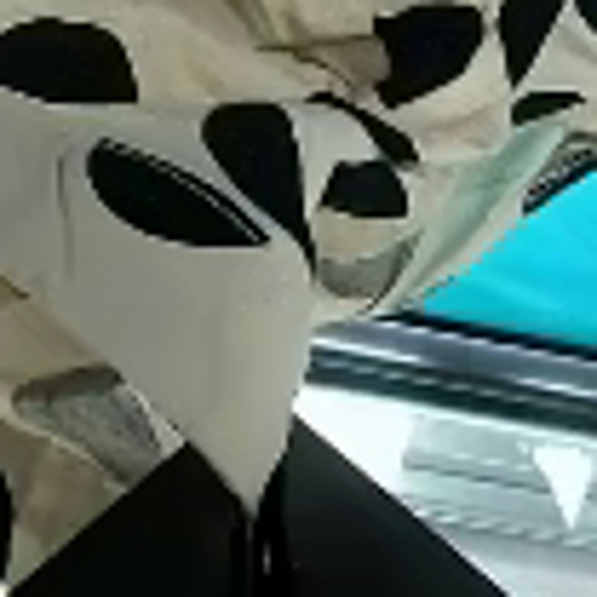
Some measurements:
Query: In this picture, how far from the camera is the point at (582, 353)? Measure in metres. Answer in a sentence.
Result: Looking through the camera, the point at (582, 353) is about 0.394 m away.
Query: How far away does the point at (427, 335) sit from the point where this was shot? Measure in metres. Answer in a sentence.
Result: The z-distance from the camera to the point at (427, 335) is 0.391 m.
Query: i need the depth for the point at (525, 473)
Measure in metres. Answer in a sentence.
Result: Seen from the camera, the point at (525, 473) lies at a depth of 0.409 m.
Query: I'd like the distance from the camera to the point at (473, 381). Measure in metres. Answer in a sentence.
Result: Relative to the camera, the point at (473, 381) sits at a depth of 0.397 m.
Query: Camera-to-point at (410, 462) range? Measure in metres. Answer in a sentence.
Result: Measured from the camera, the point at (410, 462) is 0.406 m away.
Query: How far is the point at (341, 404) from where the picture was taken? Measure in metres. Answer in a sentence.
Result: From where the picture was taken, the point at (341, 404) is about 0.399 m away.
